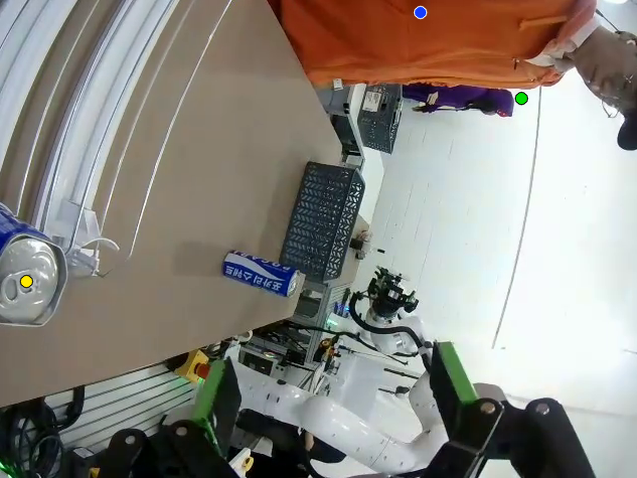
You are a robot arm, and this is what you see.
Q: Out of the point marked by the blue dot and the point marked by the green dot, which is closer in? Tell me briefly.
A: Closer: the point marked by the blue dot
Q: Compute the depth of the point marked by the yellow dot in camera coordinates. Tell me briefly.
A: 13.9 cm from the camera.
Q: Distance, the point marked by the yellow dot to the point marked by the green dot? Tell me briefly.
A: About 469.1 cm.
